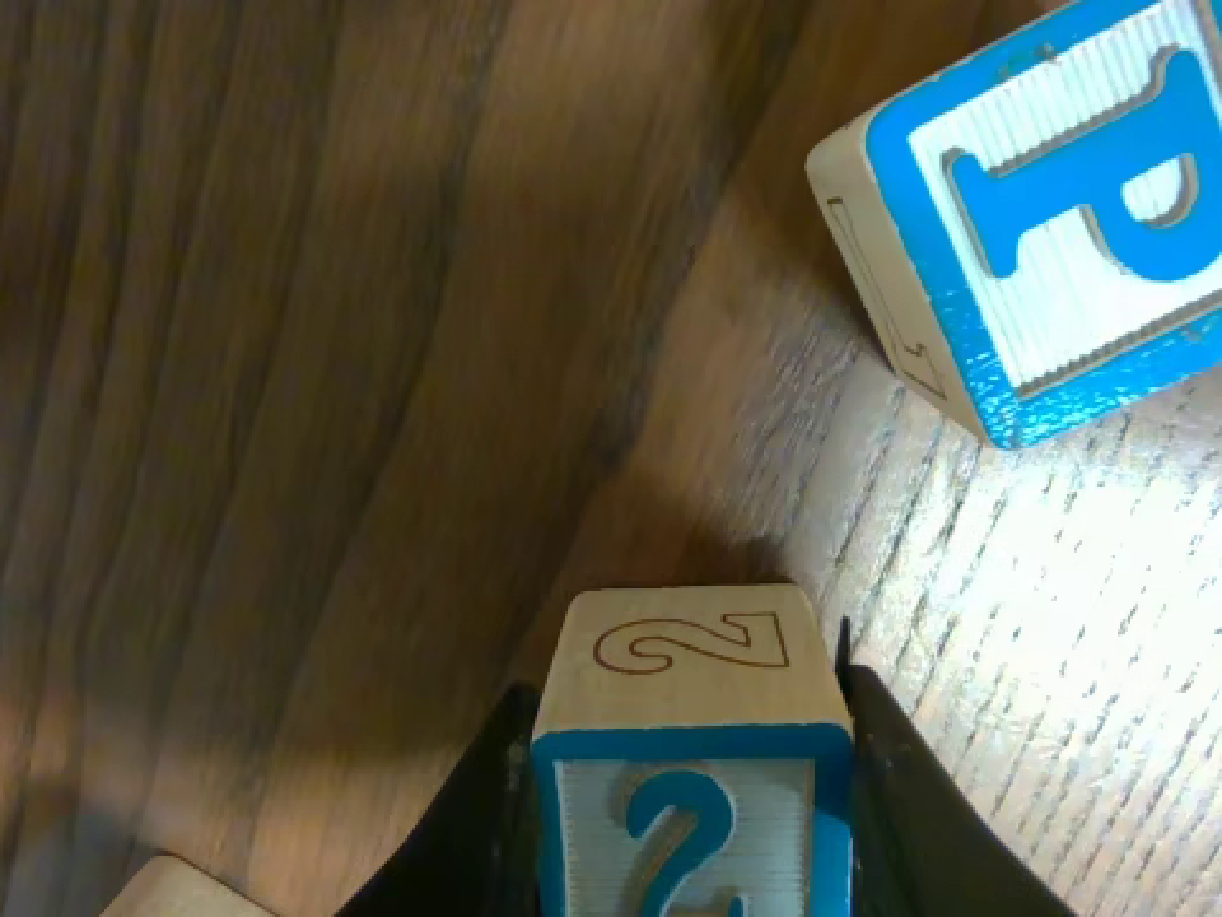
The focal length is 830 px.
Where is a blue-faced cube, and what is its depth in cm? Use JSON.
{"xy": [1075, 199], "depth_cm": 6.1}
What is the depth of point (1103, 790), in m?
0.109
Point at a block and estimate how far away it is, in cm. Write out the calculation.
Location: (691, 750)
Edge pixels: (533, 751), (851, 751)
Size in the image = 851 - 533 = 318 px
Real size ≈ 3.0 cm
Depth = focal length × real size / size in the image = 830 × 3.0 / 318 = 7.8 cm
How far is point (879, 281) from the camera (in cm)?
7.8
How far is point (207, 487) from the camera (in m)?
0.101
